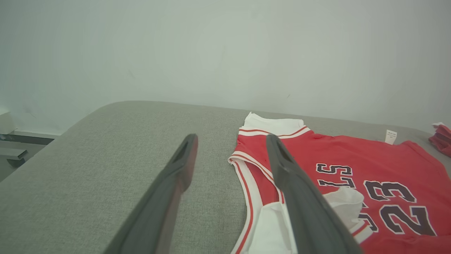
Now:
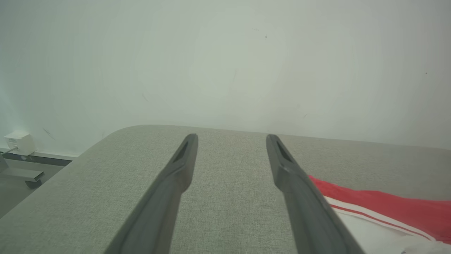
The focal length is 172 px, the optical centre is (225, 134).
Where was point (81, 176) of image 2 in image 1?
[73, 147]
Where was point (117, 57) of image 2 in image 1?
[99, 29]
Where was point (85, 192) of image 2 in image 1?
[79, 159]
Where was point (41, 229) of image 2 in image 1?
[41, 192]
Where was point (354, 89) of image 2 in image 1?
[334, 71]
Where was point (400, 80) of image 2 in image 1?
[376, 63]
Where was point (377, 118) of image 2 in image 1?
[353, 98]
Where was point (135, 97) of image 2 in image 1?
[119, 73]
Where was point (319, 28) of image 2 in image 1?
[305, 7]
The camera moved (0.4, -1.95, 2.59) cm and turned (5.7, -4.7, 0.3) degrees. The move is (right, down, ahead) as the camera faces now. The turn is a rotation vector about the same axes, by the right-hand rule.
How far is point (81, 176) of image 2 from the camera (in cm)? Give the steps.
Match in image 1: (73, 147)
Lens distortion: too large to triangulate
Depth by eye ~ 29.1 cm
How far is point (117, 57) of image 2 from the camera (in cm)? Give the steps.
Match in image 1: (99, 29)
Lens distortion: too large to triangulate
Depth by eye ~ 56.6 cm
